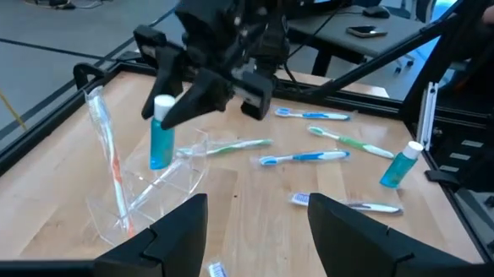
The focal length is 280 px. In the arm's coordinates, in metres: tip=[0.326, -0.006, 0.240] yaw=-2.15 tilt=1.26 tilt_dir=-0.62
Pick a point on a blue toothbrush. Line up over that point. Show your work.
Blue toothbrush: at (326, 155)
Going straight down, the gripper lands: below the picture
Offset right in the picture ≈ 0.196 m
Offset up in the picture ≈ 0.331 m
Picture right, in the arm's axes = (cos(yaw), sin(yaw)) = (cos(-2.15), sin(-2.15)) = (-0.547, -0.837)
Picture up, in the arm's axes = (-sin(yaw), cos(yaw)) = (0.837, -0.547)
Move = offset right × picture right + offset up × picture up = 0.196 × (-0.547, -0.837) + 0.331 × (0.837, -0.547) = (0.170, -0.345) m
Target = tip + move = (0.326, -0.006) + (0.170, -0.345) = (0.496, -0.351) m
Distance to move = √(0.170² + (-0.345)²) = 0.385 m
Lined up before the move (within 0.02 m)? 0.385 ≥ 0.02, so no
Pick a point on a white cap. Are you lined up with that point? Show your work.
White cap: at (164, 100)
Going straight down, the gripper lands: below the picture
Offset right in the picture ≈ -0.072 m
Offset up in the picture ≈ 0.179 m
Picture right, in the arm's axes = (cos(yaw), sin(yaw)) = (cos(-2.15), sin(-2.15)) = (-0.547, -0.837)
Picture up, in the arm's axes = (-sin(yaw), cos(yaw)) = (0.837, -0.547)
Move = offset right × picture right + offset up × picture up = -0.072 × (-0.547, -0.837) + 0.179 × (0.837, -0.547) = (0.189, -0.038) m
Target = tip + move = (0.326, -0.006) + (0.189, -0.038) = (0.515, -0.044) m
Distance to move = √(0.189² + (-0.038)²) = 0.193 m
Lined up (within 0.02 m)? 0.193 ≥ 0.02, so no
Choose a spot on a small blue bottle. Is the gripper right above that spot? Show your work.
Small blue bottle: at (404, 160)
Going straight down, the gripper lands: below the picture
Offset right in the picture ≈ 0.296 m
Offset up in the picture ≈ 0.270 m
Picture right, in the arm's axes = (cos(yaw), sin(yaw)) = (cos(-2.15), sin(-2.15)) = (-0.547, -0.837)
Picture up, in the arm's axes = (-sin(yaw), cos(yaw)) = (0.837, -0.547)
Move = offset right × picture right + offset up × picture up = 0.296 × (-0.547, -0.837) + 0.270 × (0.837, -0.547) = (0.064, -0.395) m
Target = tip + move = (0.326, -0.006) + (0.064, -0.395) = (0.390, -0.401) m
Distance to move = √(0.064² + (-0.395)²) = 0.400 m
Lined up (within 0.02 m)? 0.400 ≥ 0.02, so no
